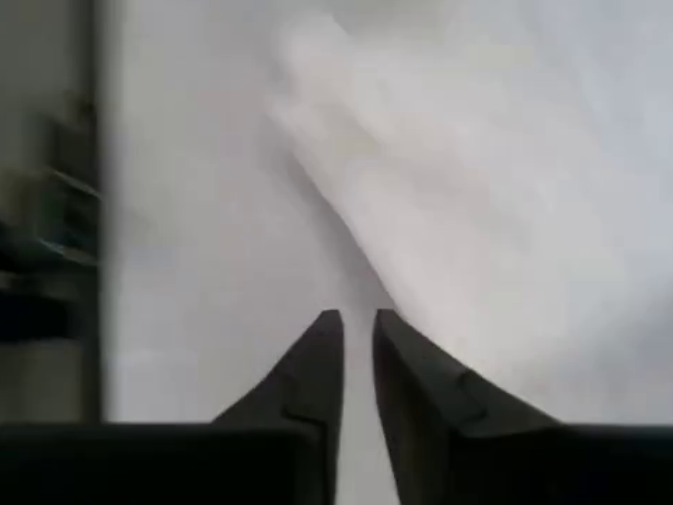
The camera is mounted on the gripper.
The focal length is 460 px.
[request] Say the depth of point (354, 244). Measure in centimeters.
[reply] 24.5
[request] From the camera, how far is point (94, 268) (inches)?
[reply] 10.1
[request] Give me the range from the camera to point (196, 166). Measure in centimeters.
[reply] 26.3
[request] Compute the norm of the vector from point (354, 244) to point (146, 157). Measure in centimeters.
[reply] 13.7
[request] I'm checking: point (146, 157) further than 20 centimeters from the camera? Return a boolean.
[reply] true
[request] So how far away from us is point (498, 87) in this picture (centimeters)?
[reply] 24.9
